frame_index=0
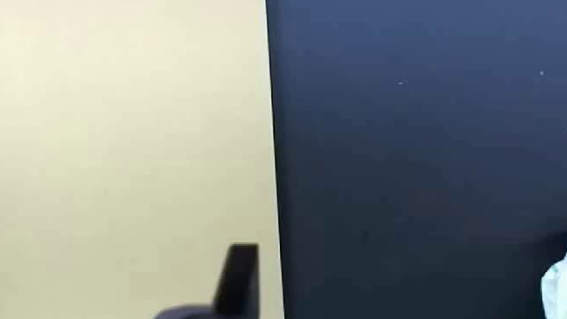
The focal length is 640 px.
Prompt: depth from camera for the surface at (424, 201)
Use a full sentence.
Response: Seen from the camera, the surface at (424, 201) lies at a depth of 58.6 cm.

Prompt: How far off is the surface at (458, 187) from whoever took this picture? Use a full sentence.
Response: The distance from the camera to the surface at (458, 187) is 58.0 cm.

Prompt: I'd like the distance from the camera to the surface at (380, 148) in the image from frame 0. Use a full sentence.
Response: Seen from the camera, the surface at (380, 148) in the image from frame 0 lies at a depth of 56.9 cm.

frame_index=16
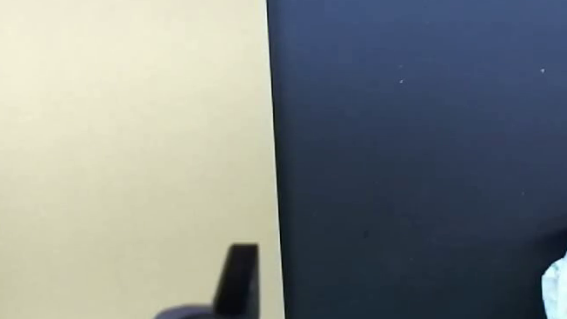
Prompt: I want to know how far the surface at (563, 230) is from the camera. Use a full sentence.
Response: Along the camera's viewing axis, the surface at (563, 230) is 59.2 cm out.

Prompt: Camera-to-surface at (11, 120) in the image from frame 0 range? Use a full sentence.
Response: Seen from the camera, the surface at (11, 120) in the image from frame 0 lies at a depth of 56.6 cm.

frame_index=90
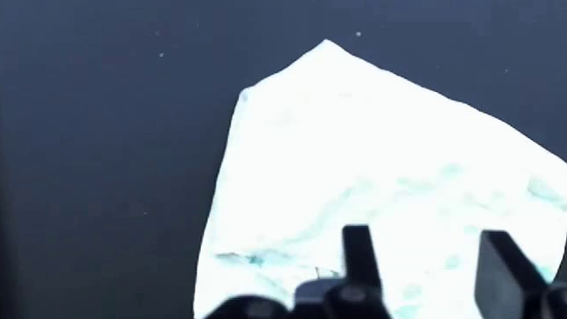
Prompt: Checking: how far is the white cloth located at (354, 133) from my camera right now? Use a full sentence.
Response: The estimated depth of the white cloth located at (354, 133) from the camera is 39.1 cm.

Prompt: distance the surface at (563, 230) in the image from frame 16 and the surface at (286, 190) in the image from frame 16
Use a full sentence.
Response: The surface at (563, 230) in the image from frame 16 and the surface at (286, 190) in the image from frame 16 are 26.6 cm apart.

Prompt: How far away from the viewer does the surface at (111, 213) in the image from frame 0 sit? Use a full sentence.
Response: From the lens, the surface at (111, 213) in the image from frame 0 is about 59.6 cm away.

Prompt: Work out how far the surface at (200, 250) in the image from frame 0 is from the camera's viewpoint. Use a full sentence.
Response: The surface at (200, 250) in the image from frame 0 has a depth from the camera of 60.7 cm.

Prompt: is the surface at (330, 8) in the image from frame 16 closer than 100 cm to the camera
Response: Yes.

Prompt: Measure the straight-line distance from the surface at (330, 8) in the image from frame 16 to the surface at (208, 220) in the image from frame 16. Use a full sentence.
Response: A string stretched from the surface at (330, 8) in the image from frame 16 to the surface at (208, 220) in the image from frame 16 would measure 22.1 cm.

